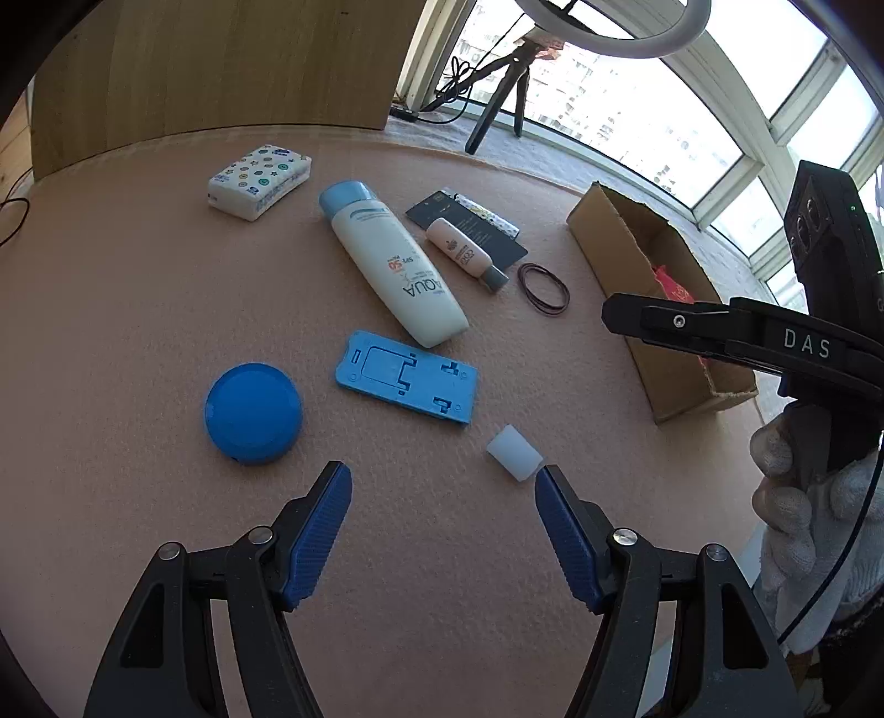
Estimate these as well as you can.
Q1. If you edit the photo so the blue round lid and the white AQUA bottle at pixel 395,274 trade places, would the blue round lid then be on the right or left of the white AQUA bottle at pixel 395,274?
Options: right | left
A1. right

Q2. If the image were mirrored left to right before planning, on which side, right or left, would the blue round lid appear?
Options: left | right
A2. right

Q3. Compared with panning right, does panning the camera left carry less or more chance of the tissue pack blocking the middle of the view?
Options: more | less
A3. more

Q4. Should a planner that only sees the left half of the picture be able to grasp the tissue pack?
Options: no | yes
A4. yes

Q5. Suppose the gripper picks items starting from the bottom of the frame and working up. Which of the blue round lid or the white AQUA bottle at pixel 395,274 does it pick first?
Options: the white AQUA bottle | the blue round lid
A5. the blue round lid

